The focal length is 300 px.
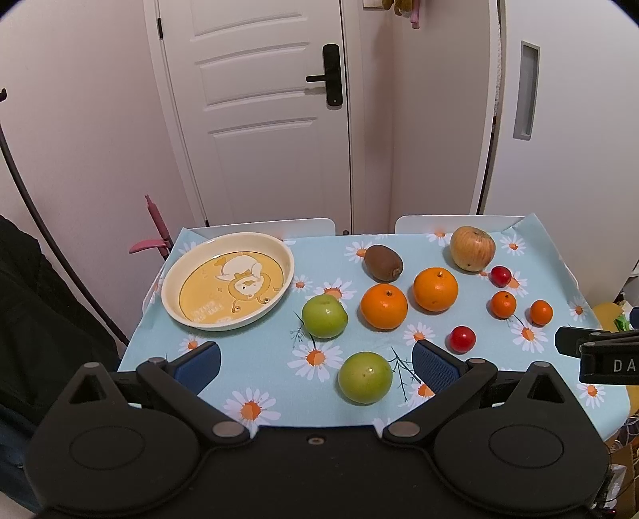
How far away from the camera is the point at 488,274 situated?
0.413 meters

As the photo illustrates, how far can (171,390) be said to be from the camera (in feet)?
0.246

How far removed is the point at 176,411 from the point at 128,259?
1.086 metres

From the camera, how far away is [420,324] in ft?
1.175

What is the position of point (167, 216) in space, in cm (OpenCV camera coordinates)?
(-67.1, -26.9, 120.3)

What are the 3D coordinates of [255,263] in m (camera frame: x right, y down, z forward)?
(-0.097, -0.020, 0.465)

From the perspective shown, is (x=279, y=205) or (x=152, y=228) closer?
(x=152, y=228)

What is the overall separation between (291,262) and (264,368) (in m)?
0.153

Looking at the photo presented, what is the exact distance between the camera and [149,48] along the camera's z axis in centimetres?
84.7

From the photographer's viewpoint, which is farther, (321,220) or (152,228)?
(152,228)

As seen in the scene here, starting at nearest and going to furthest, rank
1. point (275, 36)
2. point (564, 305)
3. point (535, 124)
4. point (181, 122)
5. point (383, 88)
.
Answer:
point (564, 305) → point (535, 124) → point (275, 36) → point (383, 88) → point (181, 122)

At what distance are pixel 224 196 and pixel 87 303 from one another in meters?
0.880

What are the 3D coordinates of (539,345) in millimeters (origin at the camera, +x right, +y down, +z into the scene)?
(295, 92, 305)

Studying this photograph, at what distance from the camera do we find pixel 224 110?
43.63 inches

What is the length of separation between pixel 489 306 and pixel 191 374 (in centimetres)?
38.8

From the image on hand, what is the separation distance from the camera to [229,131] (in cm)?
117.2

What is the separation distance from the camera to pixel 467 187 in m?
0.540

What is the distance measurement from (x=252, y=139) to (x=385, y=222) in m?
0.779

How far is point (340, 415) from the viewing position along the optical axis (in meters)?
0.280

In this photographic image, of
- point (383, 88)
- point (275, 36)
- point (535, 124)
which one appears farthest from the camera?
point (383, 88)

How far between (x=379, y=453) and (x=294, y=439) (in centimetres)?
1.9

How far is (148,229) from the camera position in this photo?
1.057m

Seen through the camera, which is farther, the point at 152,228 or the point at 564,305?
the point at 152,228
